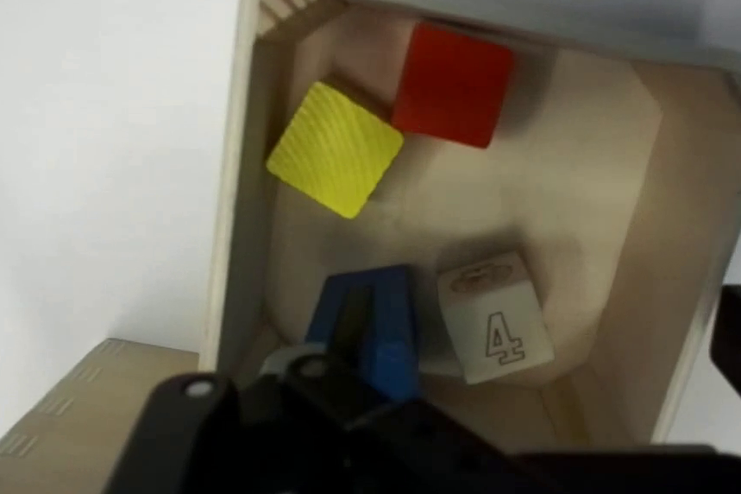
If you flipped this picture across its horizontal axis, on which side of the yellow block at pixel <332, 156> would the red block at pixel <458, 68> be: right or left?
right

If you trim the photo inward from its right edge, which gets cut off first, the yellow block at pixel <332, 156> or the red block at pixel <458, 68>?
the red block

